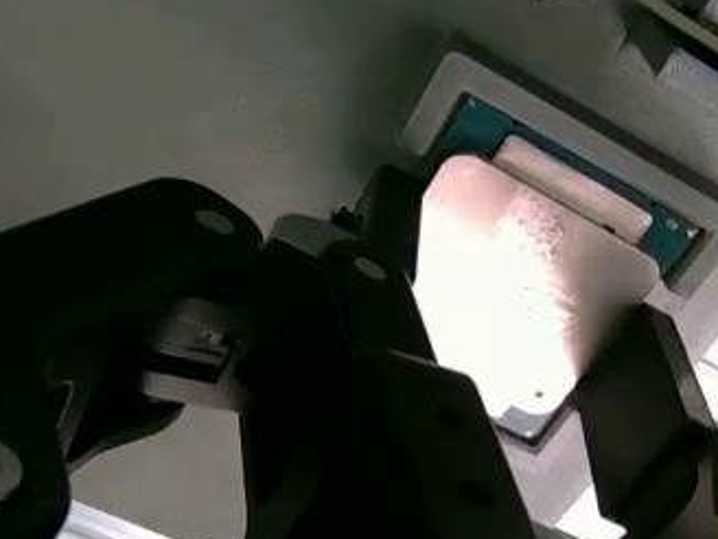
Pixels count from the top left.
Pick the nearer of the spot at column 47, row 494 and the spot at column 49, row 79. Answer: the spot at column 47, row 494
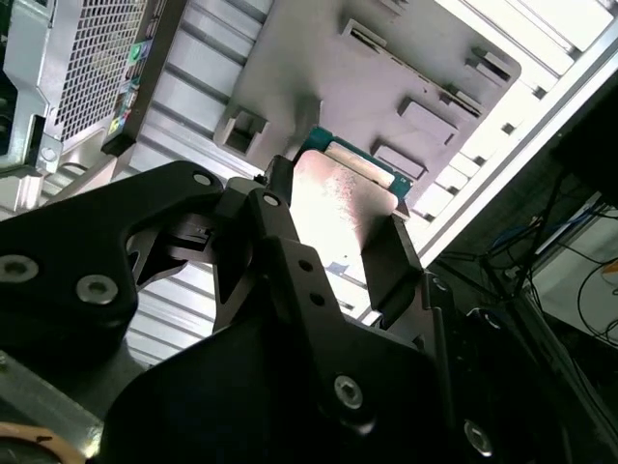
Pick the nearer of the spot at column 30, row 73 and the spot at column 60, row 421. Answer: the spot at column 60, row 421
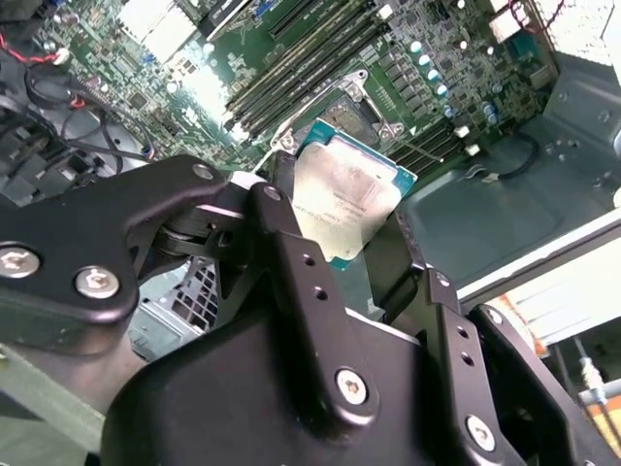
Pick the nearer of the spot at column 189, row 227 and the spot at column 51, row 221. Answer: the spot at column 51, row 221
